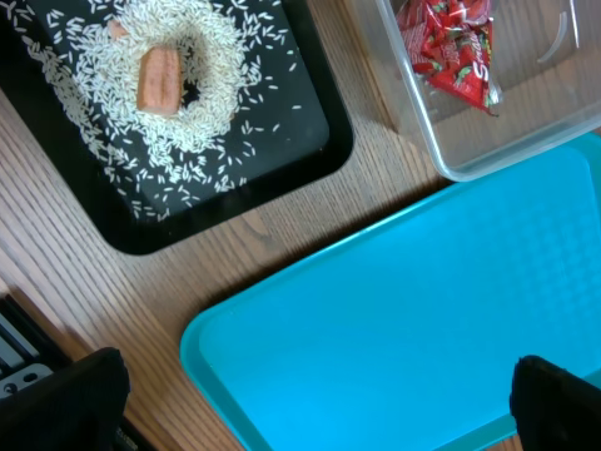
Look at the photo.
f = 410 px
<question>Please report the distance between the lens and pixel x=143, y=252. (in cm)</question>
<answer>29.4 cm</answer>
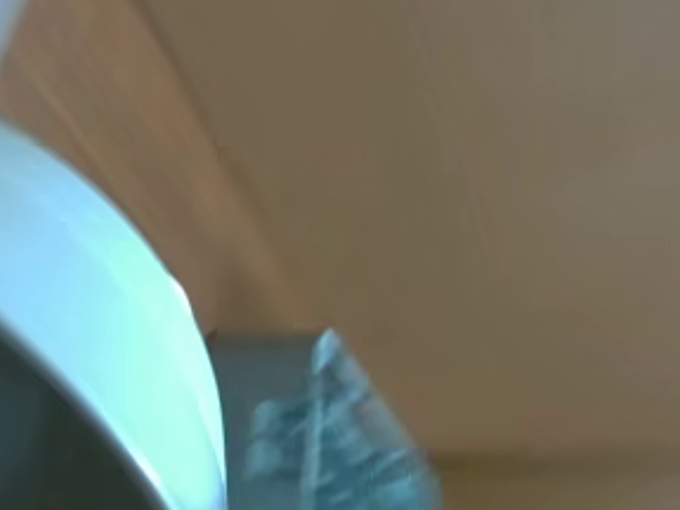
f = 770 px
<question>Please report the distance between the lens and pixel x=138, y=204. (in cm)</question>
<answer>56.6 cm</answer>
